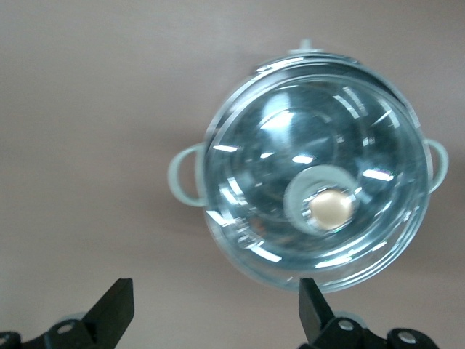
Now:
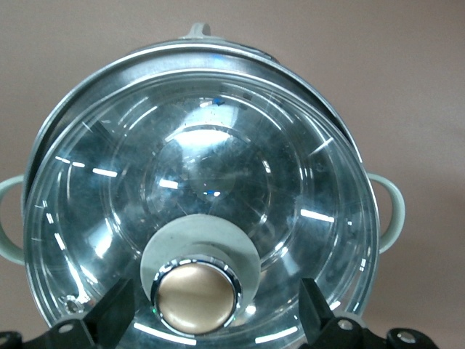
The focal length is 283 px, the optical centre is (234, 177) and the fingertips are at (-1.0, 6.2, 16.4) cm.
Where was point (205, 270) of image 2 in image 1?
[335, 192]
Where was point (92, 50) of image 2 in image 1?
[207, 54]
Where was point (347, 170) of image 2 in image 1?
[405, 134]
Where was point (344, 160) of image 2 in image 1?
[403, 127]
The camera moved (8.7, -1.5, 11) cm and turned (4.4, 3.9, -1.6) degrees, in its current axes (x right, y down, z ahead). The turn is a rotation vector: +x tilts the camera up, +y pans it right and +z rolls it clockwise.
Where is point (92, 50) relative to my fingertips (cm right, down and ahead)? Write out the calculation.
In image 1: (207, 54)
Lens distortion: small
With the camera's turn undone = (207, 54) rotated by (-4.4, -3.9, 1.6) degrees = (192, 77)
Shift in x = 192 - 92 = 100 px
Pixels from centre = 192 - 234 = -42 px
Depth = (focal length · move right - pixels from centre · move ahead) / shift = (283 · 8.7 - (-42) · 11) / 100 = (2462.1 - (-462)) / 100 = 2924.1 / 100 = 29.2 cm
Right of the camera ≈ -14.9 cm
Down from the camera ≈ -13.3 cm
Offset = (right, down, depth) - fingertips = (-14.9, -13.3, 29.2) - (-1.0, 6.2, 16.4) = (-13.9, -19.5, 12.8) cm
Between the fingers? no
